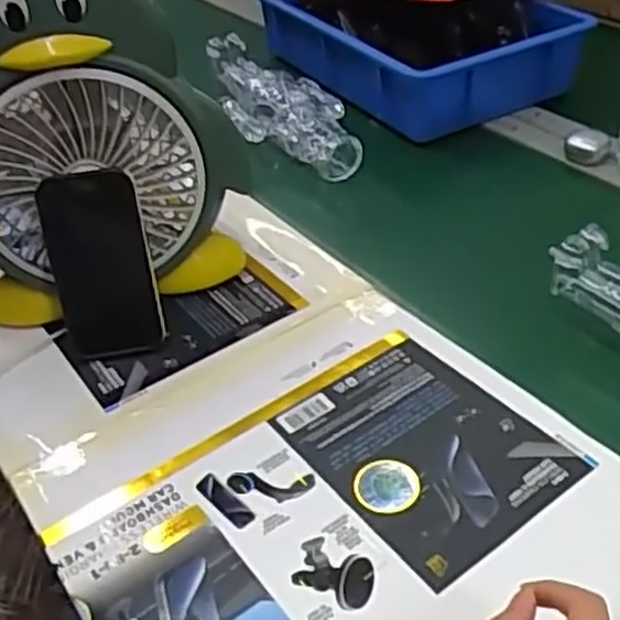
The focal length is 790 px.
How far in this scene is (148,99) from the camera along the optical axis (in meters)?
0.624

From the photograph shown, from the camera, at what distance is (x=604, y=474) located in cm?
52.1

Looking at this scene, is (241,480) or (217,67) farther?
(217,67)

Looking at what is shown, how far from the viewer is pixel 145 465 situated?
57.0 cm

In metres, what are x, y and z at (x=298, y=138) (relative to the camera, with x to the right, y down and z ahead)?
(-0.012, -0.195, 0.901)

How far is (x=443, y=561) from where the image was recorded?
486mm

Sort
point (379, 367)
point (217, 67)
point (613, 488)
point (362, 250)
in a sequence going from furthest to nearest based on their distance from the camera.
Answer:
point (217, 67), point (362, 250), point (379, 367), point (613, 488)

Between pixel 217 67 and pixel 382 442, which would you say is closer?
pixel 382 442

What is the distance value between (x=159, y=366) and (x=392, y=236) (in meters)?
0.337

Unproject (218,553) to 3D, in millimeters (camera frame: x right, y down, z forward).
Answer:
(-58, 154, 505)

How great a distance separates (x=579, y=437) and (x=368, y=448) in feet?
0.480

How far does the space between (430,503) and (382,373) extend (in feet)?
0.414

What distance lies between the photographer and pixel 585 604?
359 mm

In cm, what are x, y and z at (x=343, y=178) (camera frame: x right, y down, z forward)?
(3.7, -14.8, 89.3)

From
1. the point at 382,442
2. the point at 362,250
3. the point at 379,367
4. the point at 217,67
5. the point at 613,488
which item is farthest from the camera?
the point at 217,67

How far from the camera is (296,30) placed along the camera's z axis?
1076 mm

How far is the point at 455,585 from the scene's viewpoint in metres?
0.471

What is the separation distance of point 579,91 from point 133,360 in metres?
0.641

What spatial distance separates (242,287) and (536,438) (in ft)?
0.978

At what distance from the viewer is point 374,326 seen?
2.177 ft

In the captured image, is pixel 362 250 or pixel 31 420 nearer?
pixel 31 420

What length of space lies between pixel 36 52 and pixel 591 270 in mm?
460

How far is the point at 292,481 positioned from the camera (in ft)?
1.790
